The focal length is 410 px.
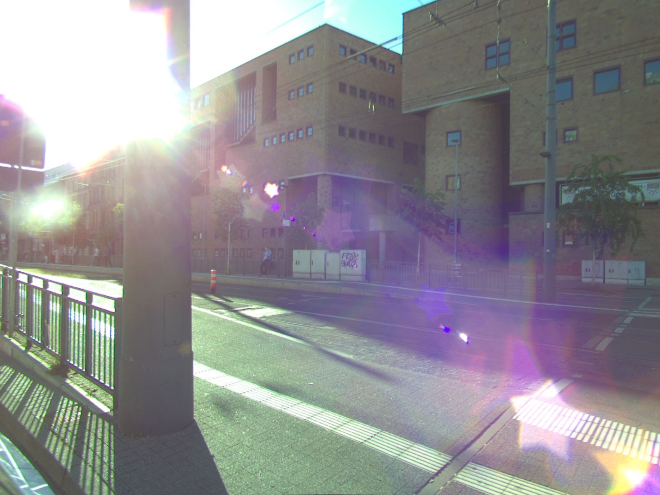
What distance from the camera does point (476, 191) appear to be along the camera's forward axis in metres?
30.8

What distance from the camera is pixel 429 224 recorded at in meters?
26.0

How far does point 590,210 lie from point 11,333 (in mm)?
23651

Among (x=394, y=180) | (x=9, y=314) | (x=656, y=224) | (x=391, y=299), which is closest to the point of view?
(x=9, y=314)

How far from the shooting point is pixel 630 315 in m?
10.2

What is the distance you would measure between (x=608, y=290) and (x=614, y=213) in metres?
3.64

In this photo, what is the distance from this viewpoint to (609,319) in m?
9.64

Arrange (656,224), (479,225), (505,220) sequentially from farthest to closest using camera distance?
1. (505,220)
2. (479,225)
3. (656,224)

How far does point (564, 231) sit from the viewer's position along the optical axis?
26.6 m

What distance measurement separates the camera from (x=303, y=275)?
781 inches

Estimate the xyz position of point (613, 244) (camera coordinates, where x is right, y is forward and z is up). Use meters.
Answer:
(17.29, 24.97, 0.17)

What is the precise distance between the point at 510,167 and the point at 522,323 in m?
27.4

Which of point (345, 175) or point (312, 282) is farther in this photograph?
point (345, 175)

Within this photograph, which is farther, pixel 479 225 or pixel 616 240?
pixel 479 225

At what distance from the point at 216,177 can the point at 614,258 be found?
3859 centimetres

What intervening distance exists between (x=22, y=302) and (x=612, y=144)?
2988 centimetres

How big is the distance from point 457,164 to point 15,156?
2951 cm

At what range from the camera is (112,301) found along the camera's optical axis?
372 inches

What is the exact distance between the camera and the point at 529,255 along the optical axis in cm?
2790

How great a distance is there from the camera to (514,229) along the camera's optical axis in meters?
28.5

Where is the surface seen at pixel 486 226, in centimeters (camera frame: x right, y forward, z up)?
(1175, 3091, 154)

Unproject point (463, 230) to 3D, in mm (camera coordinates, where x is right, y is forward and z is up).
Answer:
(10021, 30906, 1215)

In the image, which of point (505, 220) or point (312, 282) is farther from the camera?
point (505, 220)
